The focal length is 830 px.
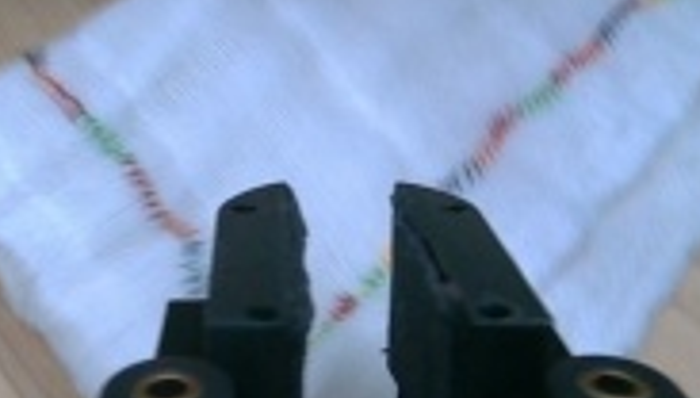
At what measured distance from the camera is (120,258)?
179 mm

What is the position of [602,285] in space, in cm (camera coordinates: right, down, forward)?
(5.6, 1.9, 19.3)

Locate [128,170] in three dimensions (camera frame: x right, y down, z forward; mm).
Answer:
(-52, -7, 191)

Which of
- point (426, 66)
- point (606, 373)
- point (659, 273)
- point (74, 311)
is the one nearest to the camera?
point (606, 373)

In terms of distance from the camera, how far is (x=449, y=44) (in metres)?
0.226

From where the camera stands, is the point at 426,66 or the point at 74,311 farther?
the point at 426,66

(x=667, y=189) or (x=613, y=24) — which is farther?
(x=613, y=24)

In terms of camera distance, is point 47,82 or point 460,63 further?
point 460,63

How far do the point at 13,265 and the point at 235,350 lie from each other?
12.0 centimetres

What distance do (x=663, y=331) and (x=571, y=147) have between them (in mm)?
50

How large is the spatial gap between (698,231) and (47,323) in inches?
5.93

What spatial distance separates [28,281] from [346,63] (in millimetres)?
96

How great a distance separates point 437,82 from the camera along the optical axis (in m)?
0.218

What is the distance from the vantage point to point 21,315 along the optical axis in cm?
16.9

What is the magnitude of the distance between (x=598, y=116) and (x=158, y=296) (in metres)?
0.121

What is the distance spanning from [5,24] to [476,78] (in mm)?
123

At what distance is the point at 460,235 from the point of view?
9.1 centimetres

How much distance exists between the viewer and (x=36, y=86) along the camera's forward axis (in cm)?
19.9

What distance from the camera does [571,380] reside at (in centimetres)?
7.2

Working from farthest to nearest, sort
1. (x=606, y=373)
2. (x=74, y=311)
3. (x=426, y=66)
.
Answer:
1. (x=426, y=66)
2. (x=74, y=311)
3. (x=606, y=373)

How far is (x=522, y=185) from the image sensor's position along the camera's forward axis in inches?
8.05

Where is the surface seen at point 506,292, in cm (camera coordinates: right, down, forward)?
(1.4, 0.9, 8.0)

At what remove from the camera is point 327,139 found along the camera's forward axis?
20.3cm
